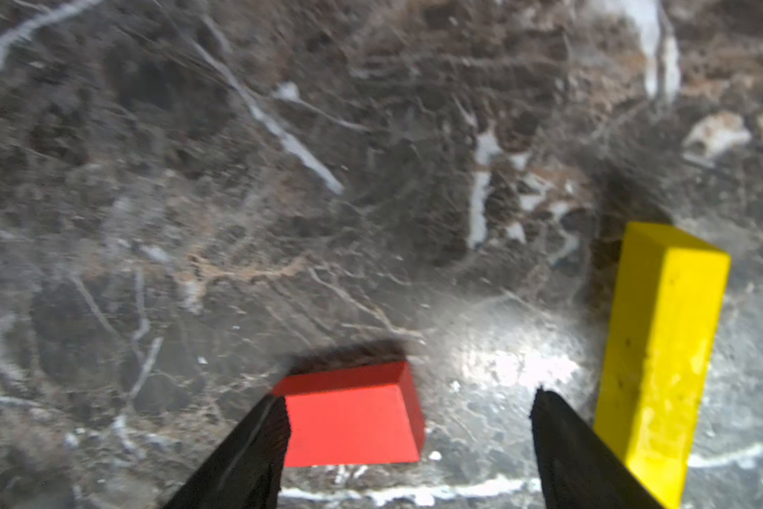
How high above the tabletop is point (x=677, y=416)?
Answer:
0.029 m.
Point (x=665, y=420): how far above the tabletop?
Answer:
0.030 m.
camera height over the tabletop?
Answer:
0.127 m.
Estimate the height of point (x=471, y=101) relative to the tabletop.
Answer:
0.000 m.
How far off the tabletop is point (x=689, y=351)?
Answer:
0.029 m.
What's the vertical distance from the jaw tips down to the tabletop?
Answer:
0.043 m.
